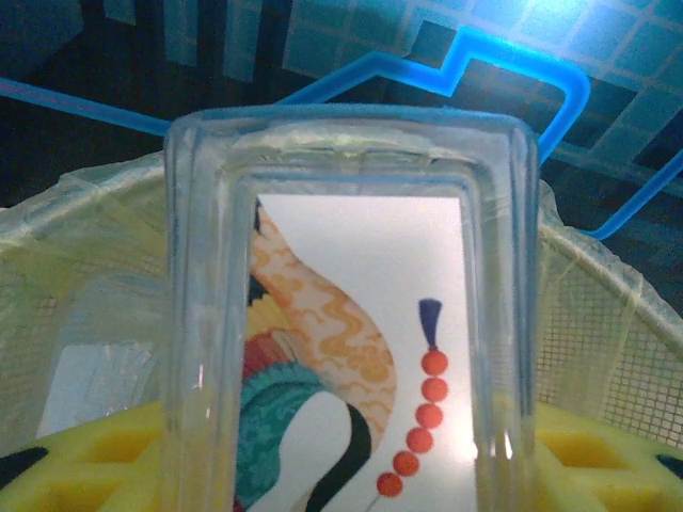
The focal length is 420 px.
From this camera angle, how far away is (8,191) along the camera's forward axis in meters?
0.423

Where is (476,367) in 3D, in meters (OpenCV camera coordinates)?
(0.021, 0.017, 0.064)

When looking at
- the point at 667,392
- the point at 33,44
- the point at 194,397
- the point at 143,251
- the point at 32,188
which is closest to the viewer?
the point at 194,397

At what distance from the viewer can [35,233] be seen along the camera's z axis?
0.353 feet

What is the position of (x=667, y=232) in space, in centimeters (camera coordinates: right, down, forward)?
(32.3, -2.3, 40.7)

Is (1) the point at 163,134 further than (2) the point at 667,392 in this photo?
Yes

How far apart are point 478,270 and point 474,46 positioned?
0.927 feet

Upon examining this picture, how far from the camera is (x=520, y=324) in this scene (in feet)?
0.213

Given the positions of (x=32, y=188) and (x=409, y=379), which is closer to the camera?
(x=409, y=379)

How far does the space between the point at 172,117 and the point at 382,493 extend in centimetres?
35.8

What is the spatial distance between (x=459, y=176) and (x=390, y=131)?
0.013 meters

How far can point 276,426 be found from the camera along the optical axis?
2.45 inches

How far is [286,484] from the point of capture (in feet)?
0.201

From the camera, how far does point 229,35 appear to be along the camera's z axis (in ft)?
0.977

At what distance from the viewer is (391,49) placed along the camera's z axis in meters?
0.298

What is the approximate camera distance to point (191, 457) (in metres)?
0.061

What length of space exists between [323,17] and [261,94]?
7.7 centimetres
